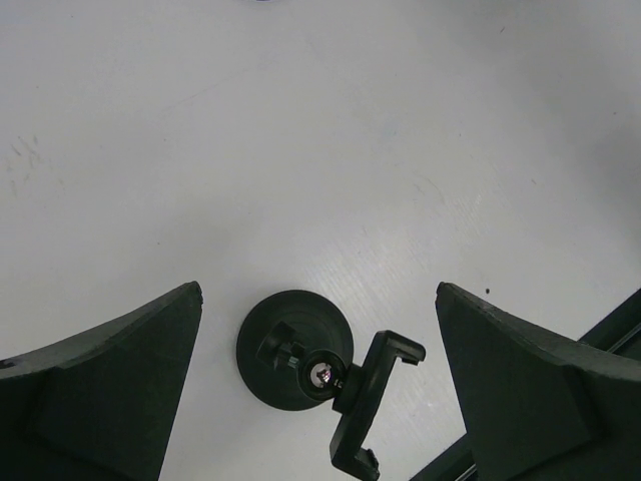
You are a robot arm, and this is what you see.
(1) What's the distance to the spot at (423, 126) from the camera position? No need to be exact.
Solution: Close to 17 in.
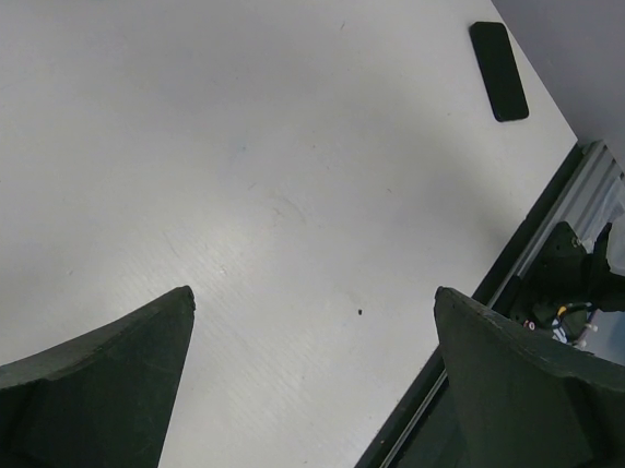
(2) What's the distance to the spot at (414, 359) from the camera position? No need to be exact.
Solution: Close to 18 in.
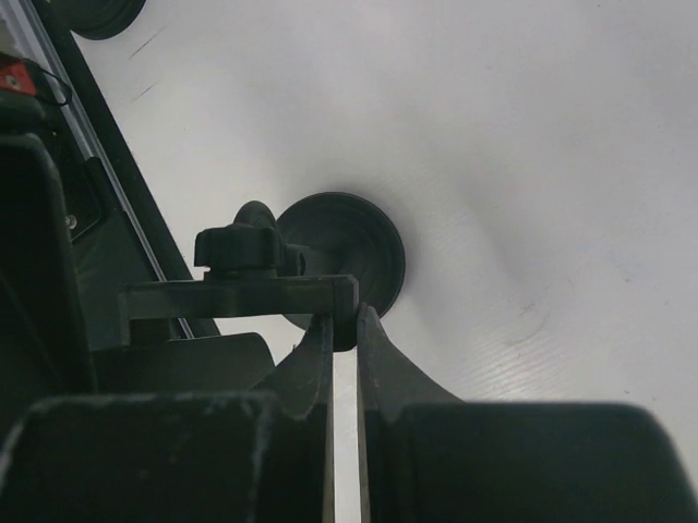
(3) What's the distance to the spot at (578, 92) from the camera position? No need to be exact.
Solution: Close to 12 in.
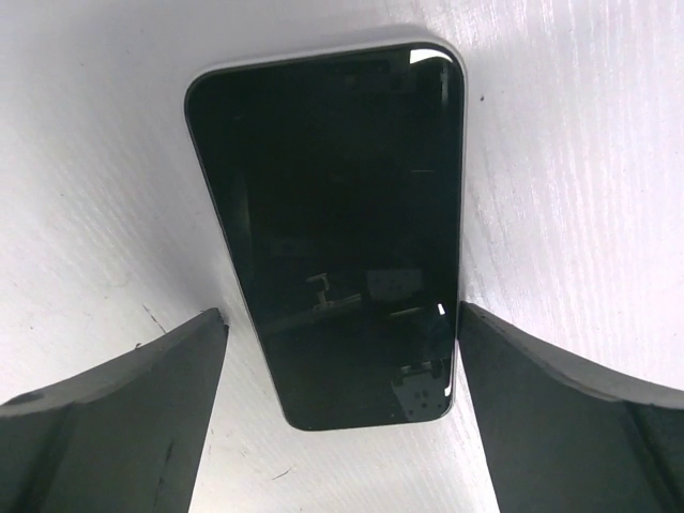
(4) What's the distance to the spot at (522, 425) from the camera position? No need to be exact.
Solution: Close to 4 in.
